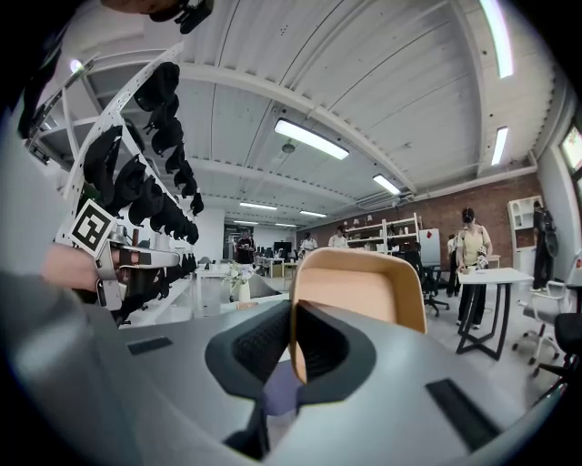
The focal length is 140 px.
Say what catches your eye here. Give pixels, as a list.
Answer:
- container (364, 289)

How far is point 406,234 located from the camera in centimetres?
315.5

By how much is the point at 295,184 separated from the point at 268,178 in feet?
2.295

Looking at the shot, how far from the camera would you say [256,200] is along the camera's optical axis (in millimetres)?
4692

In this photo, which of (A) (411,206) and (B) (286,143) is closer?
(B) (286,143)

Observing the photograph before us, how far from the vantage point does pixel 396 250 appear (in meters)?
3.366

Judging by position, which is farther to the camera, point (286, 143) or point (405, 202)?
point (405, 202)

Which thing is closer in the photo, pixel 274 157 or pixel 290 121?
pixel 290 121

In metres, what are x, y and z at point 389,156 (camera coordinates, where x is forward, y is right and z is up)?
(2.174, 1.877, 1.534)

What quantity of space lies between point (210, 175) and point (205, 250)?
3.122 m

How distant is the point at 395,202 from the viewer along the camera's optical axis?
351.0cm

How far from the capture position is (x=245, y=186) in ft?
11.909

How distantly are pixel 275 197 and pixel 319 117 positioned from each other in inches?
124.22

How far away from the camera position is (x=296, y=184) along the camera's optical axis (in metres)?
3.390

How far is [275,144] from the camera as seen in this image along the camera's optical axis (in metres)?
2.115

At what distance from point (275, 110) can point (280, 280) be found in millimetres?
4654

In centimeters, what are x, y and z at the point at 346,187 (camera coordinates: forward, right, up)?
(366.1, 149.2, 133.1)

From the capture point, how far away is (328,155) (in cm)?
239.1
